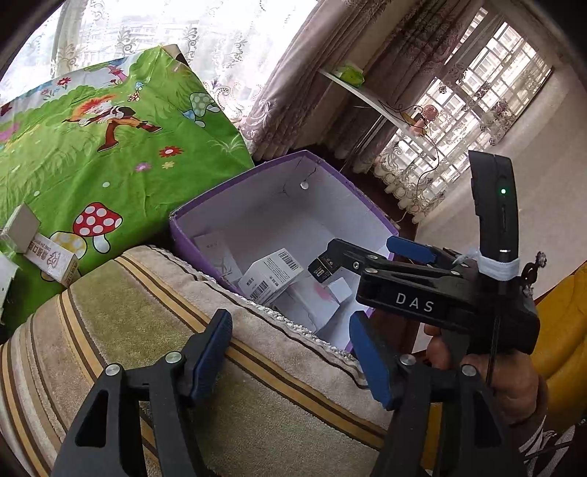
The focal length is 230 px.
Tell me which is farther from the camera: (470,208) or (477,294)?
(470,208)

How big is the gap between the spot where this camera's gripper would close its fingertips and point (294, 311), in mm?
186

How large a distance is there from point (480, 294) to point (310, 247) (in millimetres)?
350

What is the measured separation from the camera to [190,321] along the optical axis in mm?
117

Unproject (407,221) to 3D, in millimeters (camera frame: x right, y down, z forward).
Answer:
(954, -260, 1638)

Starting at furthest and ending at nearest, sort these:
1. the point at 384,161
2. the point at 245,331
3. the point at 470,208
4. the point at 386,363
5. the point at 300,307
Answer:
the point at 384,161
the point at 470,208
the point at 300,307
the point at 245,331
the point at 386,363

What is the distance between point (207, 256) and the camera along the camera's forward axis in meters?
0.292

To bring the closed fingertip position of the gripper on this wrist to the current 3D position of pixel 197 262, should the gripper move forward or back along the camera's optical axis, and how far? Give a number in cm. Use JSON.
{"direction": "forward", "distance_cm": 8.3}

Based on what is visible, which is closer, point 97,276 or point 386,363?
point 386,363

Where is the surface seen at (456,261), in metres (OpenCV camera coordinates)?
(0.135, 0.007, 0.146)

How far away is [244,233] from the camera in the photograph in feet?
1.227

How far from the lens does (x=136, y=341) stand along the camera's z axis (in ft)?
0.307

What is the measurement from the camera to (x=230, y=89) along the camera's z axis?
0.776 m

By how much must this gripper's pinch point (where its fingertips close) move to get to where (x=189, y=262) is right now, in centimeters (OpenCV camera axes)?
(-10.4, -2.6, 9.0)

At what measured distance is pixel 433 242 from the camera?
1289 mm

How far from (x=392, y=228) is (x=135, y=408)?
1.428 ft

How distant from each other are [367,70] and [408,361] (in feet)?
5.671

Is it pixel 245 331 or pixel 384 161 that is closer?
pixel 245 331

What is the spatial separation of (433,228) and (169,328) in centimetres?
168.3

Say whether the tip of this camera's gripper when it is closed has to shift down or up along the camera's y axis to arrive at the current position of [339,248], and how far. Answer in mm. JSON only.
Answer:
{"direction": "up", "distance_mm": 39}

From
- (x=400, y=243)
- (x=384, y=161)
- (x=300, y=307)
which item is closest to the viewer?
(x=400, y=243)

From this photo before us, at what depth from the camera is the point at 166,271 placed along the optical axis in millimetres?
157

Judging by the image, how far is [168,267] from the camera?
6.45 inches

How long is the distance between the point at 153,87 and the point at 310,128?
1.256 metres

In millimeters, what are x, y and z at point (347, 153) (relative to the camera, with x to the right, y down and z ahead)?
(443, -768, 1578)

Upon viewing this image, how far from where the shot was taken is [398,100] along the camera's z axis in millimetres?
1133

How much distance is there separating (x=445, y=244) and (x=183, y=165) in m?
1.421
